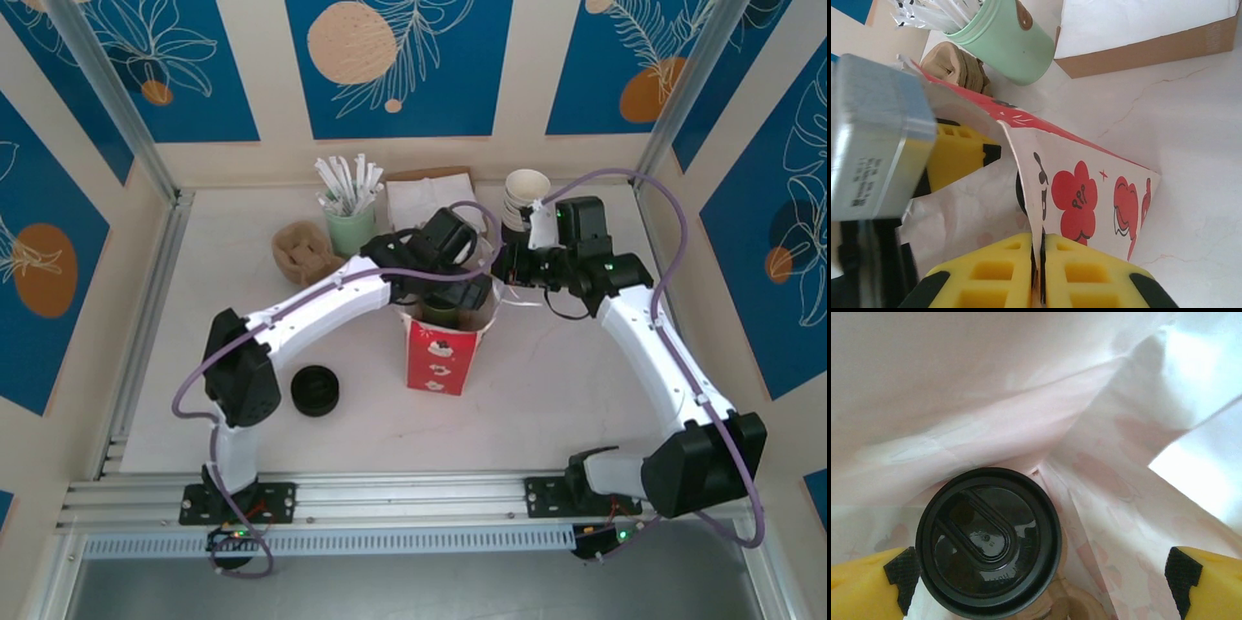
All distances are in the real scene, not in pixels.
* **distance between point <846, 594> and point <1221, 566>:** 0.102 metres
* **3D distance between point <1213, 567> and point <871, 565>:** 0.101 metres
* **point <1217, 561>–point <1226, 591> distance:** 0.013 metres
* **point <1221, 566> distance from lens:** 0.072 metres
